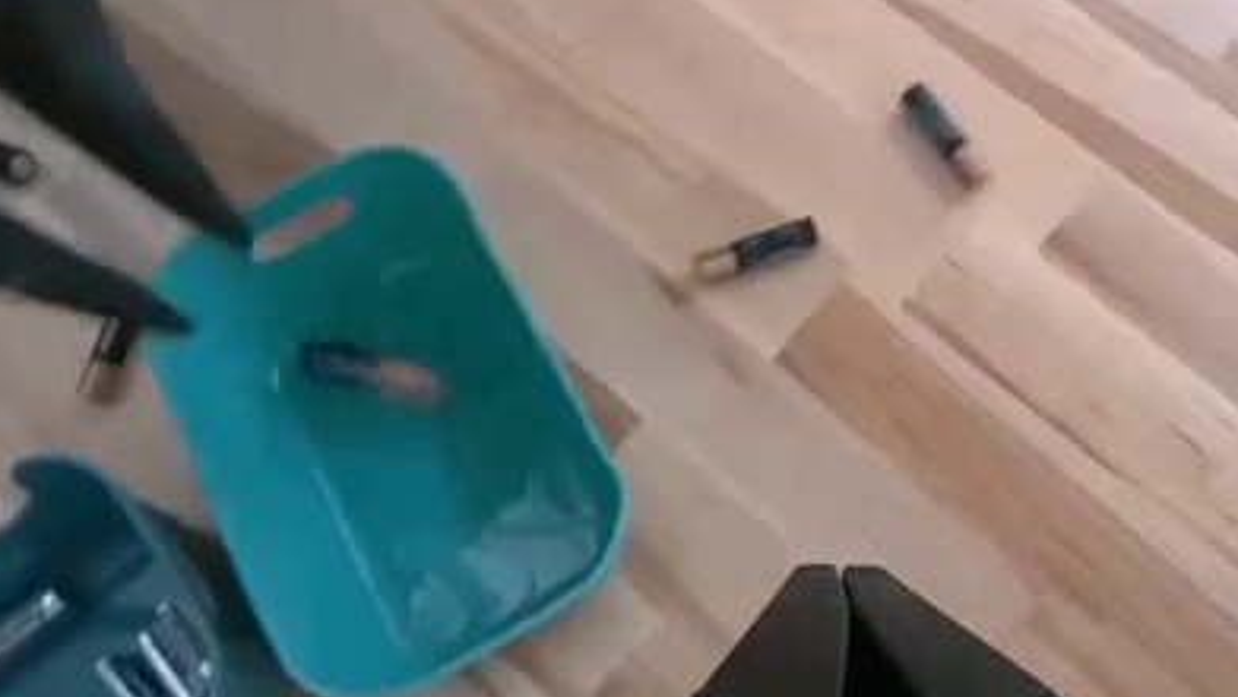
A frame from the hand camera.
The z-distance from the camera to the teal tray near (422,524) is 14 in.
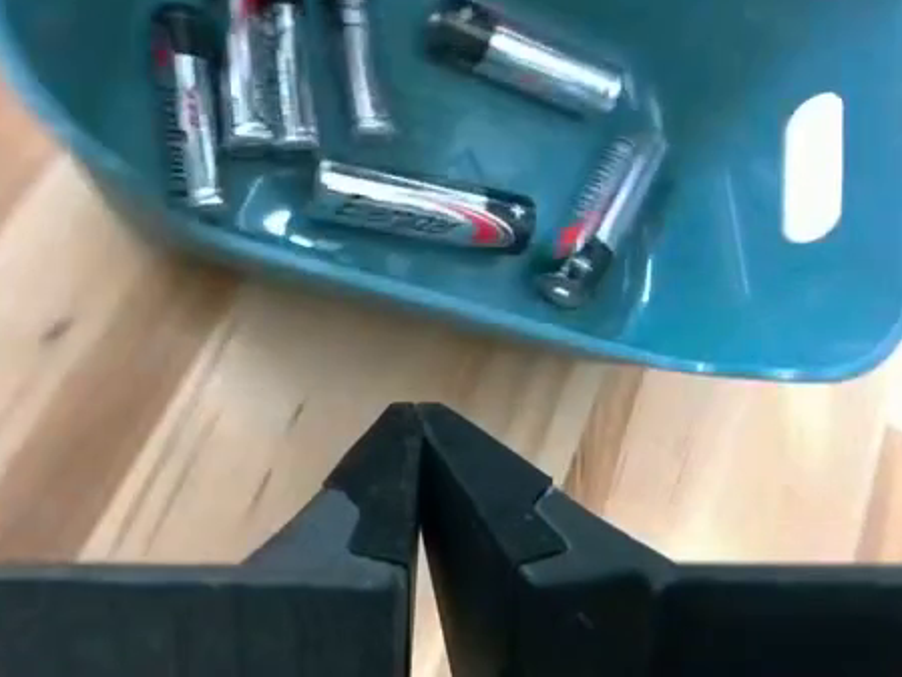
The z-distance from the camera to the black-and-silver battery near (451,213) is 6 in.
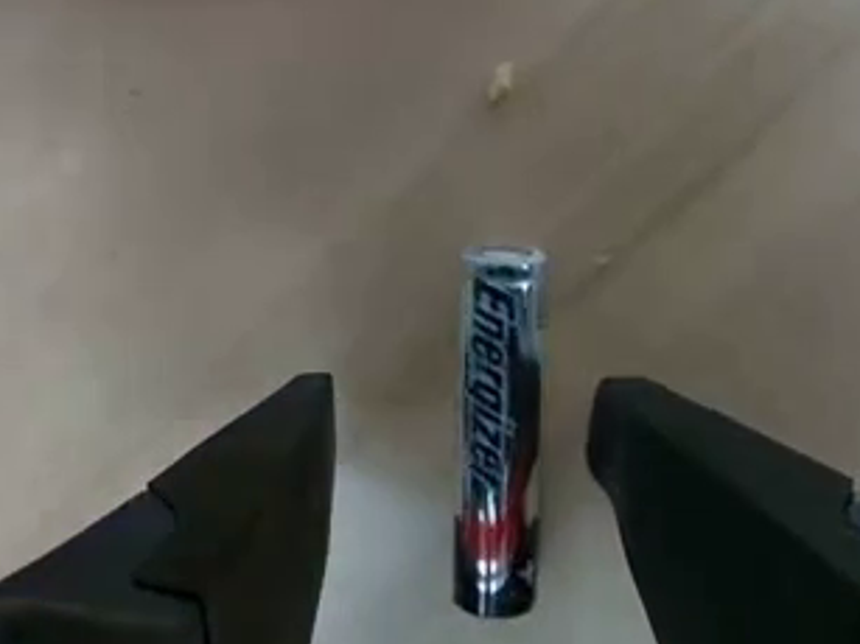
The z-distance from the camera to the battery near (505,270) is 4 in.
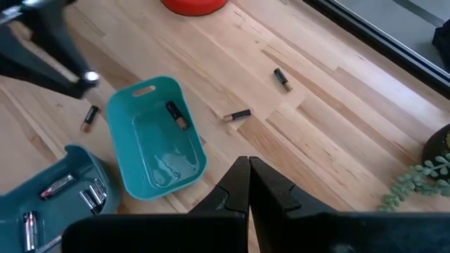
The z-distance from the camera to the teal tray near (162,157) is 13 in.
